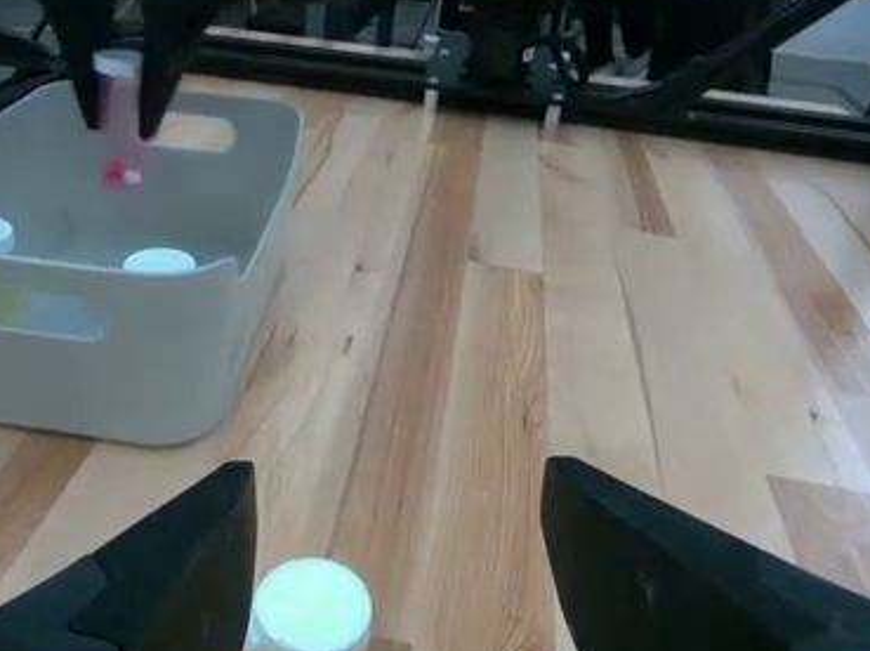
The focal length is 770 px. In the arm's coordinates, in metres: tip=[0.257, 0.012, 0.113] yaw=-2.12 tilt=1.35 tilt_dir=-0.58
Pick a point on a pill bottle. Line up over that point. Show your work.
Pill bottle: pixel (314, 609)
Where the gripper would land: below the image
Offset right in the image ≈ -0.010 m
Offset up in the image ≈ 0.039 m
Image right, in the arm's axes = (cos(yaw), sin(yaw)) = (cos(-2.12), sin(-2.12)) = (-0.522, -0.853)
Image up, in the arm's axes = (-sin(yaw), cos(yaw)) = (0.853, -0.522)
Move = offset right · image right + offset up · image up = -0.010 · (-0.522, -0.853) + 0.039 · (0.853, -0.522) = (0.038, -0.012) m
Target = tip + move = (0.257, 0.012) + (0.038, -0.012) = (0.295, 0.000) m
Length of the move = √(0.038² + (-0.012)²) = 0.040 m
Lined up before the move (within 0.02 m)? 0.040 ≥ 0.02, so no
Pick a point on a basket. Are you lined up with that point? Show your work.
Basket: pixel (62, 343)
Where the gripper would land: below the image
Offset right in the image ≈ -0.103 m
Offset up in the image ≈ 0.151 m
Image right, in the arm's axes = (cos(yaw), sin(yaw)) = (cos(-2.12), sin(-2.12)) = (-0.522, -0.853)
Image up, in the arm's axes = (-sin(yaw), cos(yaw)) = (0.853, -0.522)
Move = offset right · image right + offset up · image up = -0.103 · (-0.522, -0.853) + 0.151 · (0.853, -0.522) = (0.183, 0.009) m
Target = tip + move = (0.257, 0.012) + (0.183, 0.009) = (0.440, 0.021) m
Length of the move = √(0.183² + 0.009²) = 0.183 m
Lined up (within 0.02 m)? 0.183 ≥ 0.02, so no
